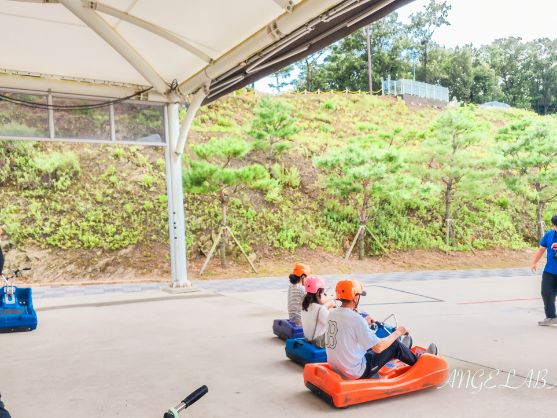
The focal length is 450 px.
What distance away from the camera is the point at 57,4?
6.09 m

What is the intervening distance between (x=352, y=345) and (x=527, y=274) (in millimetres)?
10801

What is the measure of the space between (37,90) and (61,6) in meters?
2.77

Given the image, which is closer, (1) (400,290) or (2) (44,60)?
(2) (44,60)

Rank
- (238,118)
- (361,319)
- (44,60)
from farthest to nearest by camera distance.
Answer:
(238,118) → (44,60) → (361,319)

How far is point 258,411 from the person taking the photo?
3525 millimetres

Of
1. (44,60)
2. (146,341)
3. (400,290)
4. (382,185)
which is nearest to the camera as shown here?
(146,341)

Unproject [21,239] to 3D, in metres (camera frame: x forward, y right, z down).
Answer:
(13.81, -7.84, 0.94)

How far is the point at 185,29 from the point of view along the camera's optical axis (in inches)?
260

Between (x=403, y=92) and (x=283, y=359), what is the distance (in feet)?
95.3

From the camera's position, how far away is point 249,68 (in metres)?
7.18

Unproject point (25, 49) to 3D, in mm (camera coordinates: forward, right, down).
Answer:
(7207, -4027, -2532)

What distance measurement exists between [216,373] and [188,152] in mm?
14856

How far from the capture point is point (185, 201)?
53.1ft

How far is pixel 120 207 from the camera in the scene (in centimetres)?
1562

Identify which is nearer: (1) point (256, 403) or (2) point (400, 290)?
(1) point (256, 403)

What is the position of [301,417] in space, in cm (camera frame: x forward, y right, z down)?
(340, 17, 156)

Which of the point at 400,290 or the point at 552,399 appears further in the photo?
the point at 400,290

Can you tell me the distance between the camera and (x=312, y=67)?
35.9 m

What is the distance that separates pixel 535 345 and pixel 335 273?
866cm

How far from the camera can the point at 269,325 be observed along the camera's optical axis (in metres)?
6.42

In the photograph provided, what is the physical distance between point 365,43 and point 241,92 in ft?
50.1

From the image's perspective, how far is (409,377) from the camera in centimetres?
376
